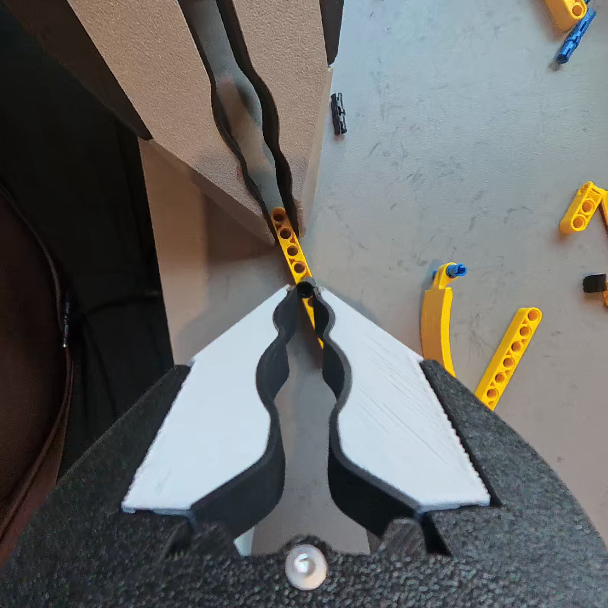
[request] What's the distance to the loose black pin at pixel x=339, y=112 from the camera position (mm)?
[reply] 169
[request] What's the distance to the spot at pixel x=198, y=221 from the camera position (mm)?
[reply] 170
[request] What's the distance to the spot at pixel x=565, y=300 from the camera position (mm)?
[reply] 175
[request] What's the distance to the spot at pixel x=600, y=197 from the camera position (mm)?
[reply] 168
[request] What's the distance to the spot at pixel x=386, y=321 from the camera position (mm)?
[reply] 173
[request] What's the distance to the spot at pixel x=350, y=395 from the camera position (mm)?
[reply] 85
